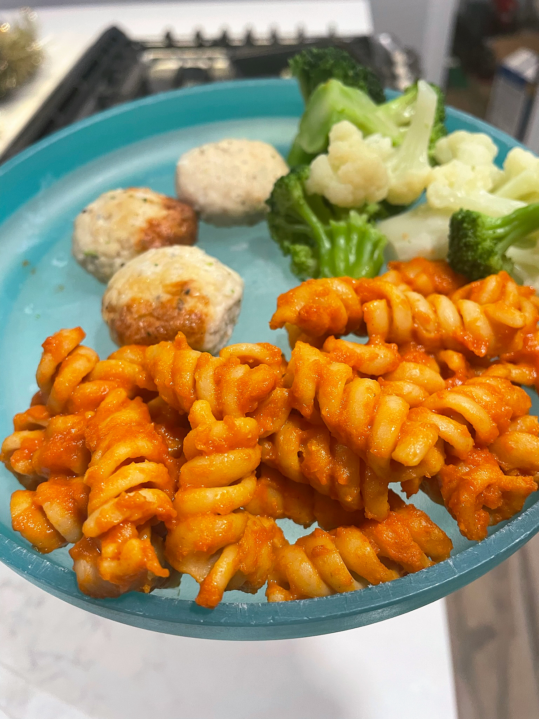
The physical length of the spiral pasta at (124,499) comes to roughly 43 mm.
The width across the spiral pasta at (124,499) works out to 17 mm.
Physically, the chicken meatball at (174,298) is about 38 mm in length.
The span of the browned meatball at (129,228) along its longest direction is 39 mm.
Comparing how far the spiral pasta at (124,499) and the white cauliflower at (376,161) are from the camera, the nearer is the spiral pasta.
